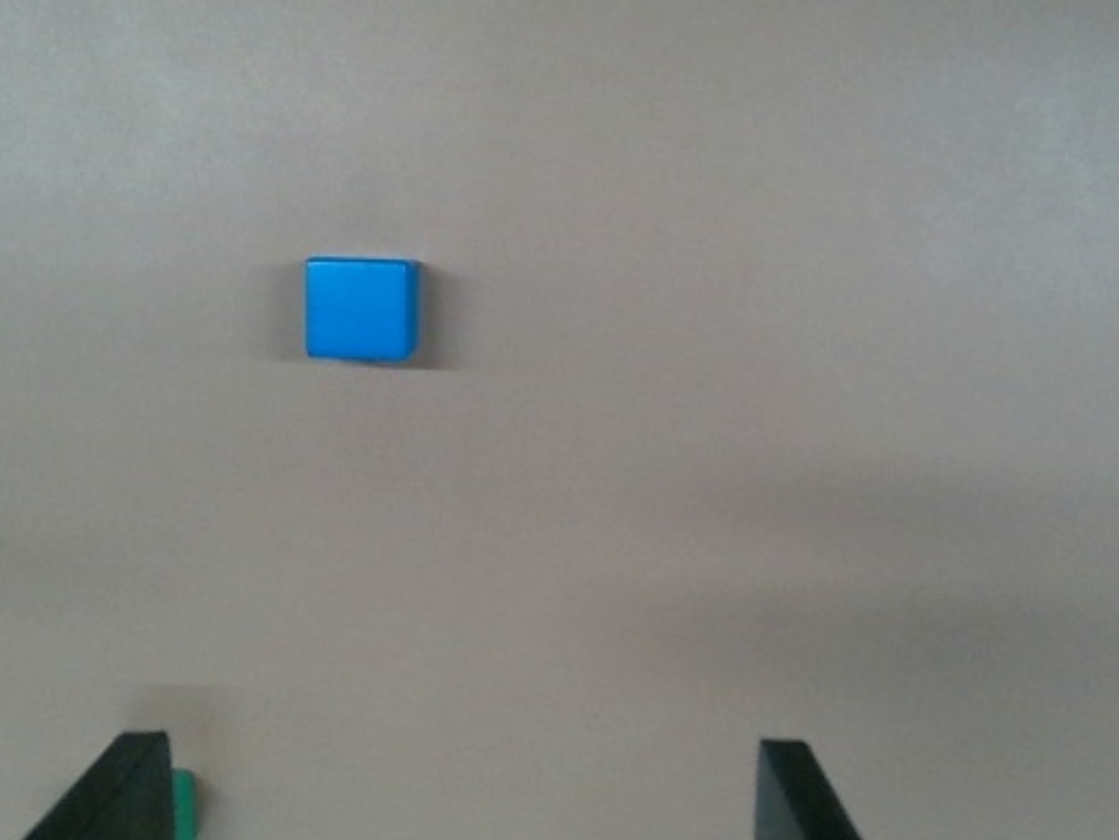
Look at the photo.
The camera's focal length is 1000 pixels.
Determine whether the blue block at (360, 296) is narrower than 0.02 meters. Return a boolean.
false
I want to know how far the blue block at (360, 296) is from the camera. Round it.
19 inches
